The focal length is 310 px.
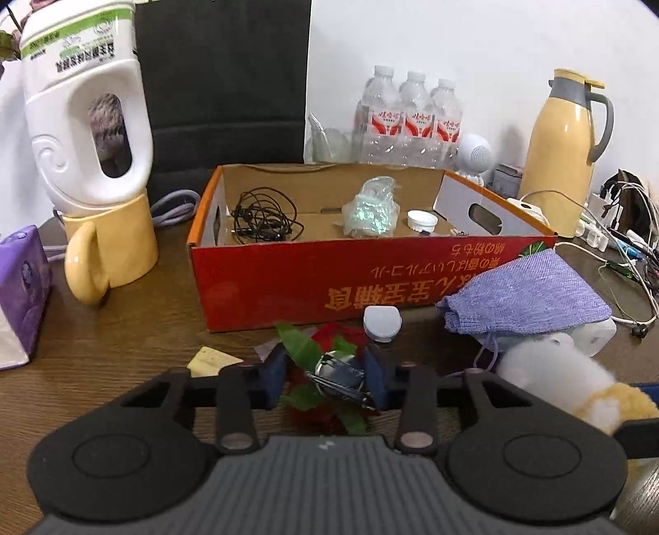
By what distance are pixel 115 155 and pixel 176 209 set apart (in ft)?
0.448

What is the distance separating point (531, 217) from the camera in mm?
281

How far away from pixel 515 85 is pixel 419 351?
645 mm

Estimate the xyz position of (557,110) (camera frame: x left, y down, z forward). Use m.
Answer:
(-0.397, -0.289, 0.364)

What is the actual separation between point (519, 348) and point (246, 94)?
39.4cm

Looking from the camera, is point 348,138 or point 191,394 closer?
point 191,394

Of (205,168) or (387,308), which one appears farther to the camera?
(205,168)

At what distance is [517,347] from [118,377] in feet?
0.829

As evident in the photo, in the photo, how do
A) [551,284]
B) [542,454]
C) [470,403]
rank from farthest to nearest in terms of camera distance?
1. [551,284]
2. [470,403]
3. [542,454]

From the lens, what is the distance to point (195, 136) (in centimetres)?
34.7

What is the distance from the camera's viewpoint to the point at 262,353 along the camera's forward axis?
199 mm

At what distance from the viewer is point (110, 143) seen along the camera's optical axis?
12.77 inches

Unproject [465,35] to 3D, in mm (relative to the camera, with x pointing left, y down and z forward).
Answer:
(-265, -465, 413)

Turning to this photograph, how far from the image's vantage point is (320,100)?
1.499 feet

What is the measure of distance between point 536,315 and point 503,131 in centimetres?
57.7

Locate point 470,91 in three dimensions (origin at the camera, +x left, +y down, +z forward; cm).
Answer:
(-28.3, -36.7, 48.6)

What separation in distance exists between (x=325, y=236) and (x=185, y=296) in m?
0.172

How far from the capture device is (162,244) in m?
0.317

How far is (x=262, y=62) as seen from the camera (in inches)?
12.38

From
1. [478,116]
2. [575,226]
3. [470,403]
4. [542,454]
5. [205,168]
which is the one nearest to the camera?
[542,454]

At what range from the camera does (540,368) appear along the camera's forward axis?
12.9cm

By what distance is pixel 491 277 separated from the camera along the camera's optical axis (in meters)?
0.210

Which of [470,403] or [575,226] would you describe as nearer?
[470,403]
